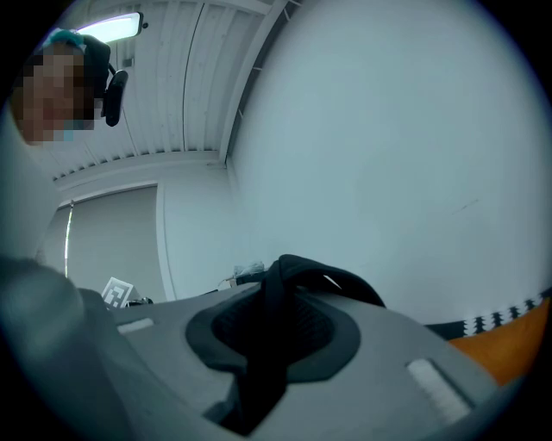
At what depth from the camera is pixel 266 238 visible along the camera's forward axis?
1.146m

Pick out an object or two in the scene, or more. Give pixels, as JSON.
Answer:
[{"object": "black strap", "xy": [311, 274]}]

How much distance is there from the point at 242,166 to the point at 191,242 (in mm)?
1047

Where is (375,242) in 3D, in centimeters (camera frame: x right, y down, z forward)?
(38.6, 8.6, 43.0)

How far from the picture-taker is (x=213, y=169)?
69.41 inches

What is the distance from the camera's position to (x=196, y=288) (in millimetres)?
1122

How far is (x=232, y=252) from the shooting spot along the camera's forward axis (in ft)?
4.655

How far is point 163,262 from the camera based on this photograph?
1084 millimetres

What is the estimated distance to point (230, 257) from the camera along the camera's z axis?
1393 mm

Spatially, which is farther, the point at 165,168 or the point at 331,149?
the point at 165,168

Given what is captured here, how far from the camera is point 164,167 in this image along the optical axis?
1.449 metres

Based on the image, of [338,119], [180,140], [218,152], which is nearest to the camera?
[338,119]

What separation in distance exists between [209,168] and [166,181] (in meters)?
0.636

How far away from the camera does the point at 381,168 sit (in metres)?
0.376

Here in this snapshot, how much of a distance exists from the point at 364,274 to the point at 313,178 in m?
0.524

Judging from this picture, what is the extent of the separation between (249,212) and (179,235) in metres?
0.838

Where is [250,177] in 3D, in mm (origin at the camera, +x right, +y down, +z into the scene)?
(-264, -451, 1303)

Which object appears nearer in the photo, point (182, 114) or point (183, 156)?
point (182, 114)
